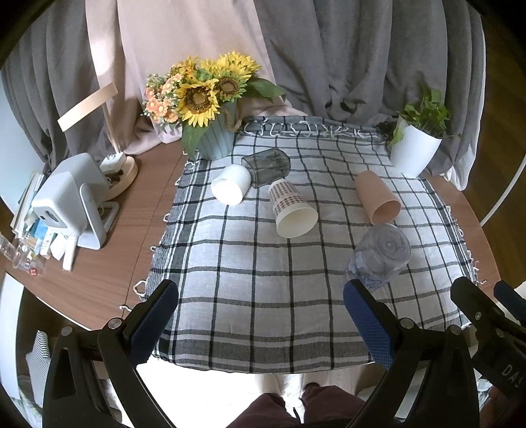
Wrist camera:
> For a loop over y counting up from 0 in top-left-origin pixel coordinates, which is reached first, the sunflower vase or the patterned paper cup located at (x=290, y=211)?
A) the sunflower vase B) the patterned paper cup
A
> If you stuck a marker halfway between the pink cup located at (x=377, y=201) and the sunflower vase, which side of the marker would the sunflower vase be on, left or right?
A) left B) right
A
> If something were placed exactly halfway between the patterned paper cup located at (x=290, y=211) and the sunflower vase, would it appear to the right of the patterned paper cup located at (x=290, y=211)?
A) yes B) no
B
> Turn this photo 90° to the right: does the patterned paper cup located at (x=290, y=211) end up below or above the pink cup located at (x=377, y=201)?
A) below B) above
B
